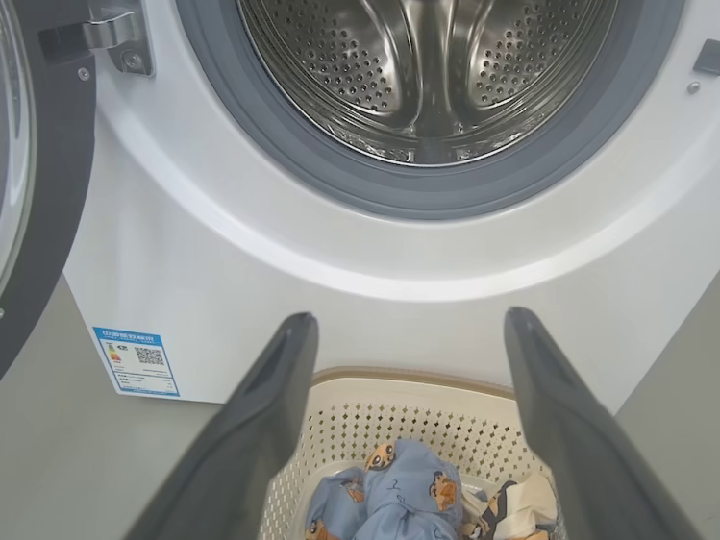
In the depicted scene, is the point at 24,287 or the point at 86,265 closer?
the point at 24,287

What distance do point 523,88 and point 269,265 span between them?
0.24 meters

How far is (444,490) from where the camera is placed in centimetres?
41.9

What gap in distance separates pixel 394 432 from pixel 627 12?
0.42 meters

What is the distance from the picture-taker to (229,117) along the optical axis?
32.8 centimetres

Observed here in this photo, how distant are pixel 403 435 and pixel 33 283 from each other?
0.35m

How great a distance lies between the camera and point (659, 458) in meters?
0.52

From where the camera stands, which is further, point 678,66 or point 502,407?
point 502,407

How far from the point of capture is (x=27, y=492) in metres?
0.48

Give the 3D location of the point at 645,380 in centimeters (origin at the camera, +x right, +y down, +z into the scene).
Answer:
(38.9, 15.3, 60.9)

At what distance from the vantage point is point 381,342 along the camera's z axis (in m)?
0.46

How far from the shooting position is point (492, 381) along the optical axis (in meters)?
0.48

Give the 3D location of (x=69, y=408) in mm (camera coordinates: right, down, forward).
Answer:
(-306, 147, 550)

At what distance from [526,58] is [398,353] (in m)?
0.29

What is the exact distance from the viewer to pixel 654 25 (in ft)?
0.85

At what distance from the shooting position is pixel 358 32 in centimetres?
32.3

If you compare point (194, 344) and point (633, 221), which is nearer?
point (633, 221)

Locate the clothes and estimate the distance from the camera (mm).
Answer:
(405, 529), 366 mm
